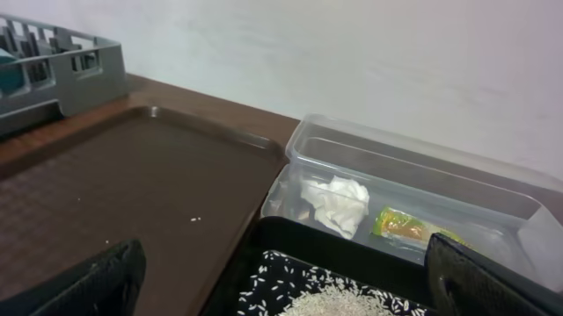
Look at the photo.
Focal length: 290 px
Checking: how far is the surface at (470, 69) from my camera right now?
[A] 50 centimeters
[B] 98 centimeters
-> A
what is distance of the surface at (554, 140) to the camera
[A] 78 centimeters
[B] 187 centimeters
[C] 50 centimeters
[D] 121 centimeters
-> C
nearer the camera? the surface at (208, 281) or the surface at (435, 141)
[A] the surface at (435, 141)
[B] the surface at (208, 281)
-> B
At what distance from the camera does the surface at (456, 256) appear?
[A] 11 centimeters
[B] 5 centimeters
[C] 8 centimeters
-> C
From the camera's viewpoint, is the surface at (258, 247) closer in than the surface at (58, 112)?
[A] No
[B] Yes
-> B
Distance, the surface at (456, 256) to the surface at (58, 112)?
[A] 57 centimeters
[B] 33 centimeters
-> A
